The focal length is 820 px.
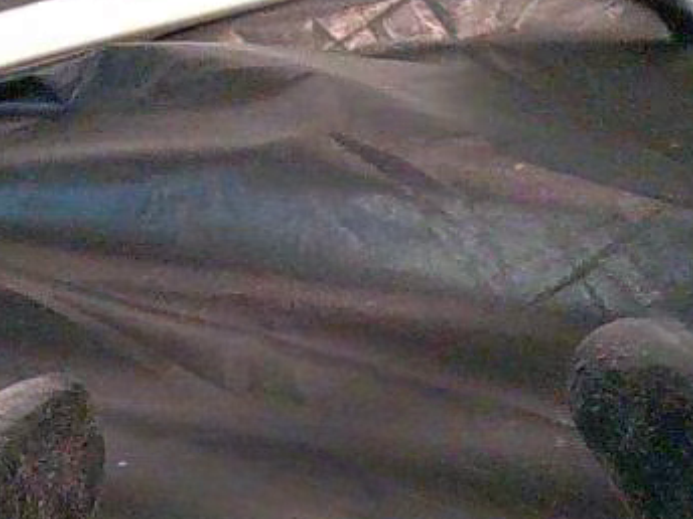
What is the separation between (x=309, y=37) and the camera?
0.41 meters

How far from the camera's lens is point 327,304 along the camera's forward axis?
263 mm

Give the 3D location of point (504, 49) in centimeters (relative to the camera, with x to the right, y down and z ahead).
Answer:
(7.3, -9.8, 39.3)

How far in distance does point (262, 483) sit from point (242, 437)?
0.02 metres

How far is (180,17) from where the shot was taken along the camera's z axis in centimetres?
41.5

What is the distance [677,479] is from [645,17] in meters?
0.37

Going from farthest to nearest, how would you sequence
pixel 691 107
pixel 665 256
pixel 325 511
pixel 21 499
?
pixel 691 107
pixel 665 256
pixel 325 511
pixel 21 499

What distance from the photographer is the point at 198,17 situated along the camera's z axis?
0.42 m

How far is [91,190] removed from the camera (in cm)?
32.2

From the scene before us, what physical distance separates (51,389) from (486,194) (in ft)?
0.75

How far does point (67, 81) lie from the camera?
0.38 m

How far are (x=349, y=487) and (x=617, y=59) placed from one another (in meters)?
0.26

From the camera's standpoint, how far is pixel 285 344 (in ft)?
0.83

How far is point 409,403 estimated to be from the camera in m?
0.23

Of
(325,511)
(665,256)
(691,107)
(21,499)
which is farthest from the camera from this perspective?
(691,107)

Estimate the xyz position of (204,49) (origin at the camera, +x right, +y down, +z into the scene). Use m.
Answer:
(-0.070, -0.103, 0.400)

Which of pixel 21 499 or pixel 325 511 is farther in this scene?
pixel 325 511

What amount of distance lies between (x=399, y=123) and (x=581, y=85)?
0.09 metres

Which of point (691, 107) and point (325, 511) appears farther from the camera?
point (691, 107)

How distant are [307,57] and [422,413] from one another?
8.61 inches

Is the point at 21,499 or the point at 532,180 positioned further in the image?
the point at 532,180

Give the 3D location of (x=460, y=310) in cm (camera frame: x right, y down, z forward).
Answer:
(3.5, 1.6, 25.7)

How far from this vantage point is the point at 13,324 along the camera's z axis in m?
0.27
